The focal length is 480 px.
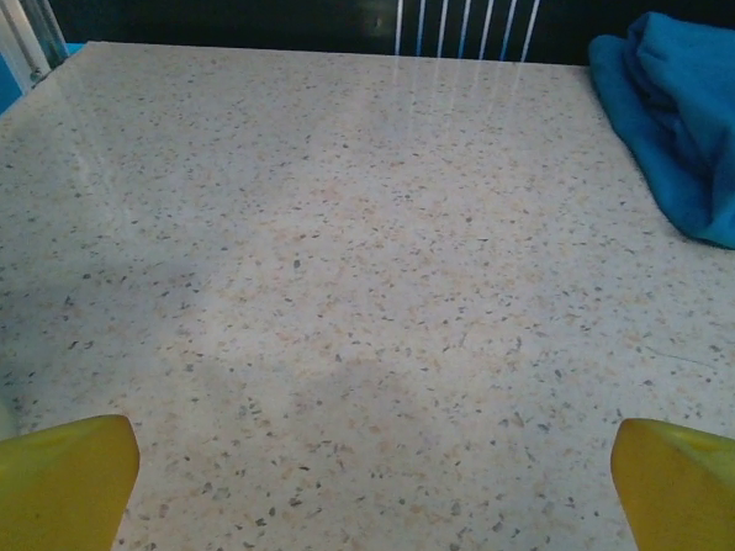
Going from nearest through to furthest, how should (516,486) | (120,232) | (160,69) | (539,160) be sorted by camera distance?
(516,486) → (120,232) → (539,160) → (160,69)

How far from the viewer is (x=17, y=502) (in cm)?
6.5

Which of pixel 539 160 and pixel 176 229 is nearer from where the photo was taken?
pixel 176 229

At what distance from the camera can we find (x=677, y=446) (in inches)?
3.00

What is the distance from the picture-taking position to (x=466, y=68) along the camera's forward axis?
38.3cm

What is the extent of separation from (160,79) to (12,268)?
7.77 inches

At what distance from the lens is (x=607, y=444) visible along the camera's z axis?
0.576 ft

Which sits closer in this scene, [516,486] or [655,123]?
[516,486]

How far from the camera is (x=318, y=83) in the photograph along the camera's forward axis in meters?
0.361

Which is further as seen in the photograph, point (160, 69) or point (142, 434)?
point (160, 69)

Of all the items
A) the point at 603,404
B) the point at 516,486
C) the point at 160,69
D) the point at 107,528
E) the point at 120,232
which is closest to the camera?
the point at 107,528

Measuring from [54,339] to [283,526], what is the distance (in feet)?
0.414

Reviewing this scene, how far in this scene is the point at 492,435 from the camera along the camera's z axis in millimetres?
177

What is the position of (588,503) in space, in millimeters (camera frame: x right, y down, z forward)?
(75, 77, 162)

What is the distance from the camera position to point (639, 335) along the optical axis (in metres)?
0.209

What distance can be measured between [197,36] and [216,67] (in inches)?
2.69

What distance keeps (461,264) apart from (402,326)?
49mm

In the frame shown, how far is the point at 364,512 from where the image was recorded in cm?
15.8

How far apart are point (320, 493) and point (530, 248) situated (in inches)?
6.13

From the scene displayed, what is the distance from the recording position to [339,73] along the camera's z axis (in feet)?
1.223

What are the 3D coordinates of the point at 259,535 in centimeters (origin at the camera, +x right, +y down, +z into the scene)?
(-3.4, 8.3, 15.3)

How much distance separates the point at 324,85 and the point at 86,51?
0.208 meters

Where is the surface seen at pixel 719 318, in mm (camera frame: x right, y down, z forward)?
(160, 20, 216)
